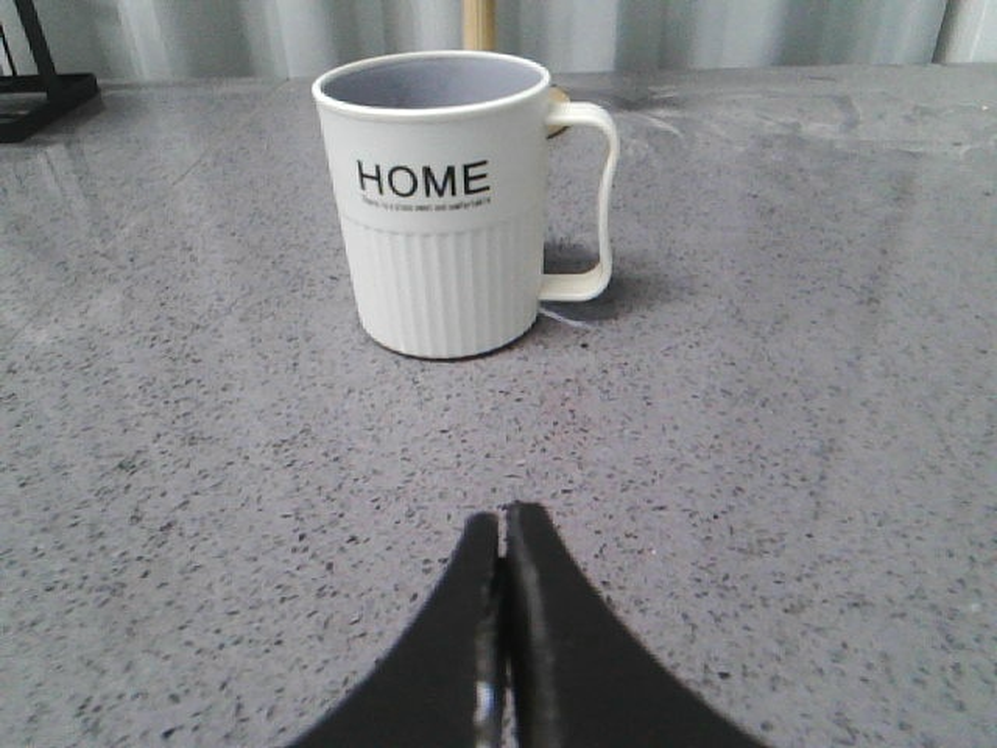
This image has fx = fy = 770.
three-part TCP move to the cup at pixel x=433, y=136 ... left by 2.3 cm, up by 5.0 cm, forward by 15.6 cm
